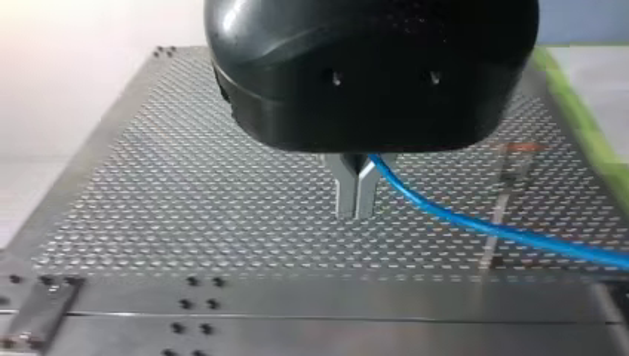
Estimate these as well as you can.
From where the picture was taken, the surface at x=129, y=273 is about 0.529 m away.
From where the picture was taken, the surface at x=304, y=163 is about 0.678 m away.
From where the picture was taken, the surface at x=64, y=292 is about 0.507 m away.
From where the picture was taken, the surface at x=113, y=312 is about 0.487 m away.
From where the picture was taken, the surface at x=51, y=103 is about 1.568 m away.
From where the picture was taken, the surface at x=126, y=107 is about 0.830 m away.
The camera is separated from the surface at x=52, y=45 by 1.420 m.
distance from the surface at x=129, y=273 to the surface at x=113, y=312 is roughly 0.053 m
